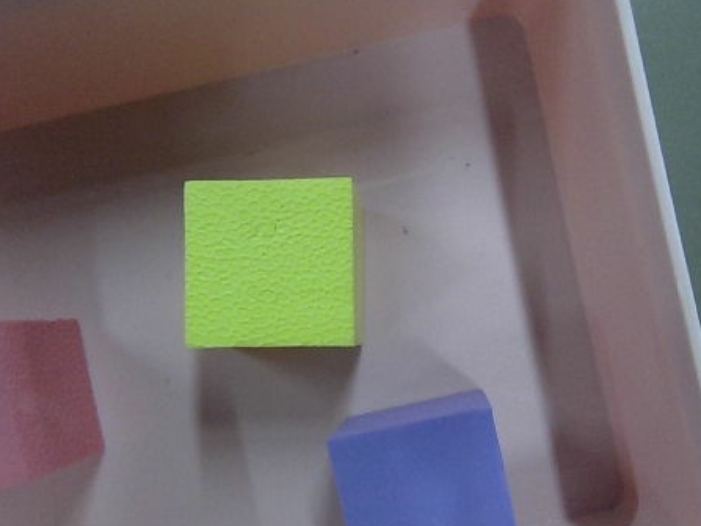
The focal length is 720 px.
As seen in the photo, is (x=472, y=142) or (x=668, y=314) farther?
(x=472, y=142)

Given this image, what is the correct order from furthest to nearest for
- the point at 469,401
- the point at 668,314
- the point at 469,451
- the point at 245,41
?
the point at 245,41 > the point at 469,401 > the point at 469,451 > the point at 668,314

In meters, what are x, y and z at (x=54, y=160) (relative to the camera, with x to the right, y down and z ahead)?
(-0.135, -0.046, 0.341)

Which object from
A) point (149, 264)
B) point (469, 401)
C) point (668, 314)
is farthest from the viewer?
point (149, 264)

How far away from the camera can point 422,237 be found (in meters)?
0.319

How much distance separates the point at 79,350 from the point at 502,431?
190 mm

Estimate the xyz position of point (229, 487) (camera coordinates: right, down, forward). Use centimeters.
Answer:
(-5.3, 9.9, 31.9)

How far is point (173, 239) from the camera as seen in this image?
1.088ft

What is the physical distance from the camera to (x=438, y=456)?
252 mm

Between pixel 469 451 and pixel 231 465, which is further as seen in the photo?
pixel 231 465

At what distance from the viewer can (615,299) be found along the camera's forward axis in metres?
0.271

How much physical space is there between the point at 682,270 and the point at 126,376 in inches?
9.29

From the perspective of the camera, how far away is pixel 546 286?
1.024ft

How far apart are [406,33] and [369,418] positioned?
6.65 inches

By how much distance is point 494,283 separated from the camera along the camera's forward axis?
0.314 metres

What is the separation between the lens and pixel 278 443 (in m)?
0.318

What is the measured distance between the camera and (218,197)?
0.266 meters

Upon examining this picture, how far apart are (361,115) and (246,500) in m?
0.178

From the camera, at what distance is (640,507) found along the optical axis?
284 millimetres

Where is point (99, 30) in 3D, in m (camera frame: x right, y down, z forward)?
(-0.093, -0.086, 0.279)

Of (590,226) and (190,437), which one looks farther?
(190,437)

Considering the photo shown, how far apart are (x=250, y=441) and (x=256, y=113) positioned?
5.77 inches

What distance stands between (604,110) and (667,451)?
0.120 metres
